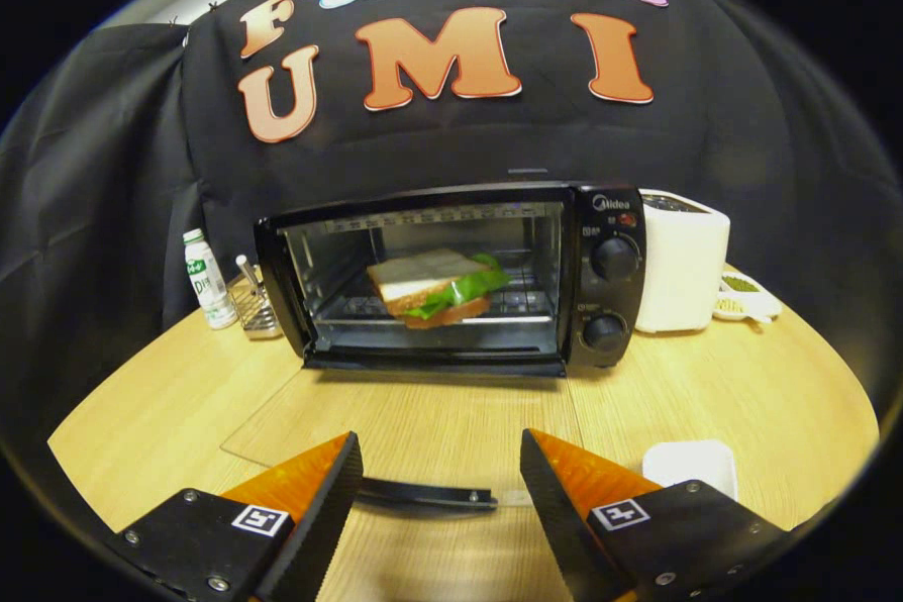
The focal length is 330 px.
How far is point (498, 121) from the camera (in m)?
0.57
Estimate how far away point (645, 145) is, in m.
0.53
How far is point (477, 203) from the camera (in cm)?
21.7
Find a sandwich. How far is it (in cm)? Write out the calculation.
Pixel: (432, 285)
Opposite edges: (382, 300), (504, 273)
Apparent size = √((504 - 382)² + (300 - 273)²) = 125 px
Physical size ≈ 10.7 cm
Depth = focal length × physical size / apparent size = 330 × 10.7 / 125 = 28.2 cm
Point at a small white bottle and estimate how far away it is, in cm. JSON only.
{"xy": [199, 260], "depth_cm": 40.8}
